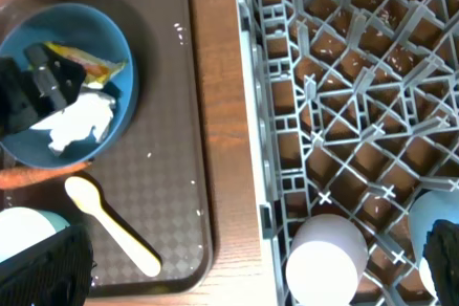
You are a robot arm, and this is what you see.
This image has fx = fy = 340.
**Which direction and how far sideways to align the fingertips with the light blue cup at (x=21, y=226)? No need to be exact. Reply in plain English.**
Should be 283 millimetres left.

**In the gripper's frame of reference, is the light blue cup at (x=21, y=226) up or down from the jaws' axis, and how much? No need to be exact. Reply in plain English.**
The gripper should go 209 millimetres down.

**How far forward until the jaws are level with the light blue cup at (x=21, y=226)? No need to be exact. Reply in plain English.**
249 millimetres or so.

